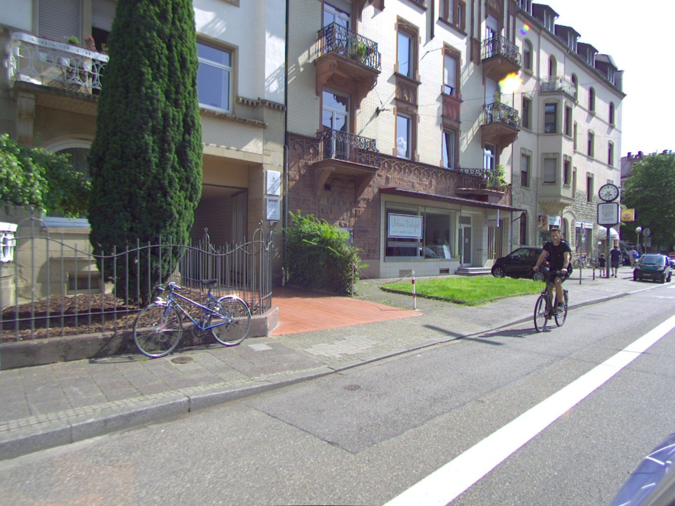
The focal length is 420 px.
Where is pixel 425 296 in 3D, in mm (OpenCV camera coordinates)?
(2445, 1161, 11832)

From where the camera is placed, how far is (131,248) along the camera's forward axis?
215 inches

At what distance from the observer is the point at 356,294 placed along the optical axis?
1164 centimetres

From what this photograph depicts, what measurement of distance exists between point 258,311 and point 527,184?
23.9m

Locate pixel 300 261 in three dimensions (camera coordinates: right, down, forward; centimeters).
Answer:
(-116, 26, 1283)

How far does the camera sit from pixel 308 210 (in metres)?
14.9

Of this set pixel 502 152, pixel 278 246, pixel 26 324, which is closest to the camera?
pixel 26 324

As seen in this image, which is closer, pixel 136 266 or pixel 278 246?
pixel 136 266

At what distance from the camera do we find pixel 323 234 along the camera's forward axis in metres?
12.4

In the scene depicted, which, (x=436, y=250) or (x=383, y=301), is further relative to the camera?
(x=436, y=250)

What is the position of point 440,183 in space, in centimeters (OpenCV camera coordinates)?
(492, -318, 2017)

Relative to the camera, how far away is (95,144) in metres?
5.93

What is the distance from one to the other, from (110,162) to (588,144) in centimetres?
3596

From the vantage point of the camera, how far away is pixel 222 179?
13345 mm

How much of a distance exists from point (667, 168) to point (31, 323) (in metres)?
62.2

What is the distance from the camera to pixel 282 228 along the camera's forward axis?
14001 mm

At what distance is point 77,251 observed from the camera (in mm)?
4976

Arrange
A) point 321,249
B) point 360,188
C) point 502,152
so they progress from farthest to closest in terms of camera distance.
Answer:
point 502,152
point 360,188
point 321,249

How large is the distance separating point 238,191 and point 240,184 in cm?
94

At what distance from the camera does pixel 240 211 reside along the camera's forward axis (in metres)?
14.6

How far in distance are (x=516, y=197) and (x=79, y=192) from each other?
2383 centimetres

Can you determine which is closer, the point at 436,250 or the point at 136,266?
the point at 136,266

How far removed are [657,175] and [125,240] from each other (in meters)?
63.4
